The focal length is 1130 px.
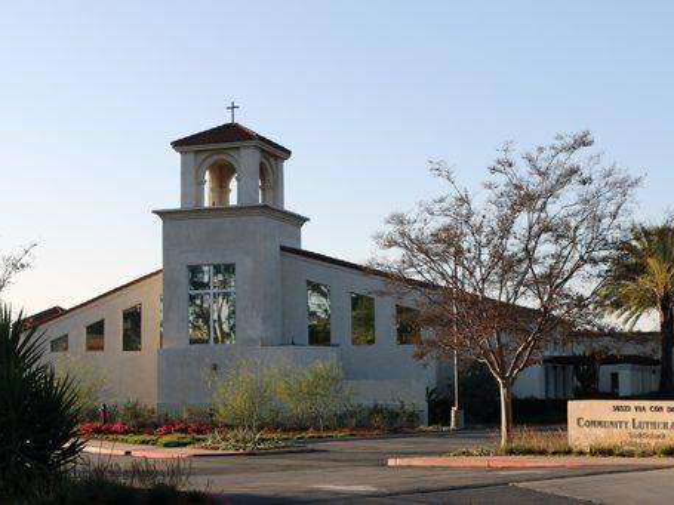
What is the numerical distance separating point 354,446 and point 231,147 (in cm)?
1678

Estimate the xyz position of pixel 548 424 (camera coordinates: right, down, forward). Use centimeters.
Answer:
(844, 685, 4532)

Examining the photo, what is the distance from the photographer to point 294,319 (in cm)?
4811

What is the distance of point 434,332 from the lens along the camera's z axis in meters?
30.4

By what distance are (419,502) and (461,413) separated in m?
27.7

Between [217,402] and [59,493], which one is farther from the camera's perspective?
[217,402]

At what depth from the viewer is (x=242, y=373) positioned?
39684mm

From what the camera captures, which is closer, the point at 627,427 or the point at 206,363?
the point at 627,427

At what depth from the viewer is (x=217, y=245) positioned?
155 feet

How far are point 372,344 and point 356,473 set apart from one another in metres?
23.6

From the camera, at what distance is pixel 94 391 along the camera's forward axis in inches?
1748

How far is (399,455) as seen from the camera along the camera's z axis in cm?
3083

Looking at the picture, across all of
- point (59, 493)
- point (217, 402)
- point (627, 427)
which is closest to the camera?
point (59, 493)

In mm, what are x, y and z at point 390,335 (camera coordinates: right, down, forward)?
(2209, 3438, 47059)

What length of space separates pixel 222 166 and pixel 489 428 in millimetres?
16312

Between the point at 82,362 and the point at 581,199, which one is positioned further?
the point at 82,362

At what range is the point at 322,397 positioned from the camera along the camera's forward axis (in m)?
41.8

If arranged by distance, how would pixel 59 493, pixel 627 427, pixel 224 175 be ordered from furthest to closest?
pixel 224 175 > pixel 627 427 > pixel 59 493

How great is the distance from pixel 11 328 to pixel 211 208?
97.7ft

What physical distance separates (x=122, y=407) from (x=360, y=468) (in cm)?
2514

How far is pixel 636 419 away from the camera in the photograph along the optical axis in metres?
25.5

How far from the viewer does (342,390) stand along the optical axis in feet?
143

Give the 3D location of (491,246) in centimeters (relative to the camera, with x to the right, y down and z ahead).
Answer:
(395, -15, 2911)
